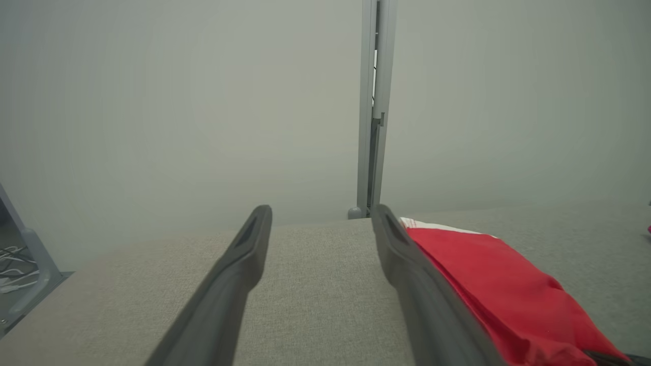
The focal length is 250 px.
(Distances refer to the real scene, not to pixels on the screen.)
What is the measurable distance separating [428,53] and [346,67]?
0.649 feet

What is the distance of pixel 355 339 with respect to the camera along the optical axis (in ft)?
0.724

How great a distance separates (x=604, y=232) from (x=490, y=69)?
0.437m

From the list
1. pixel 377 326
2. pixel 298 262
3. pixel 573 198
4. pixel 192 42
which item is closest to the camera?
pixel 377 326

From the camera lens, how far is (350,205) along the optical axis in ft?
2.415

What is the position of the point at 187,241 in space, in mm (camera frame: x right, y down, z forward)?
(-226, 84, 401)

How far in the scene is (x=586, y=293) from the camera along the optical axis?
0.252 m

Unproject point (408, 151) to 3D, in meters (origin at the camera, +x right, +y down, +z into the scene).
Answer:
(0.227, -0.107, 0.686)

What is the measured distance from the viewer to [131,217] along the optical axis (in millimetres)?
710

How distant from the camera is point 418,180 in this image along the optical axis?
72.4 centimetres

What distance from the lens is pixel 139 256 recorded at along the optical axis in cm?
37.1

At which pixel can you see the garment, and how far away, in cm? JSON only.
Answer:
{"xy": [498, 274], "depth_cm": 22.8}

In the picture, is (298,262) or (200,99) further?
(200,99)

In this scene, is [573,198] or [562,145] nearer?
[562,145]

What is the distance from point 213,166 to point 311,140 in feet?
0.880

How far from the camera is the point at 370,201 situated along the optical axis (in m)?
0.751

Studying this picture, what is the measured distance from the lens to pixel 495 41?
0.577m

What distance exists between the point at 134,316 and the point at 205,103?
48.8 centimetres
